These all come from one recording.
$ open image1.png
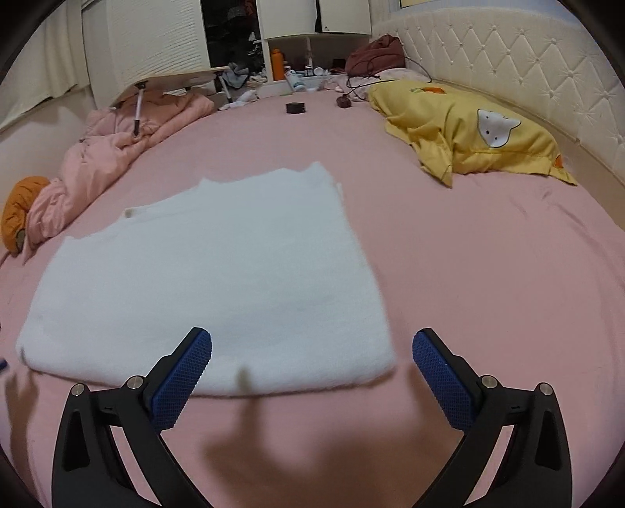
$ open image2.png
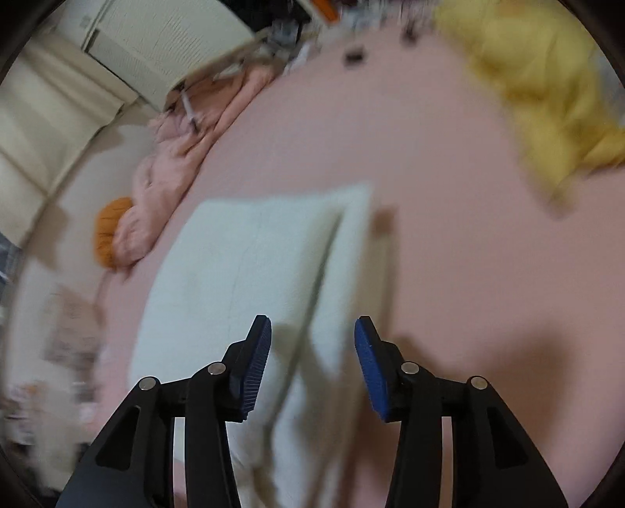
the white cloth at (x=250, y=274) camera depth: 172 mm
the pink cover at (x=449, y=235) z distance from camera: 158 mm
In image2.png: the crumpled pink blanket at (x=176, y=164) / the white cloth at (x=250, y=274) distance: 691 mm
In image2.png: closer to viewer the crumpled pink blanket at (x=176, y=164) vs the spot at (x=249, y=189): The spot at (x=249, y=189)
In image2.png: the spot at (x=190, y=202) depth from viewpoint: 578 mm
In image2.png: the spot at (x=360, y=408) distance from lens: 131 mm
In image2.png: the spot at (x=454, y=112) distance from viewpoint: 205 mm
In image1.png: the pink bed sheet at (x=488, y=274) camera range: 181 mm
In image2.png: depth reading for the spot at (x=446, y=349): 126 mm
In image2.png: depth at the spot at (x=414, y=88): 268 mm
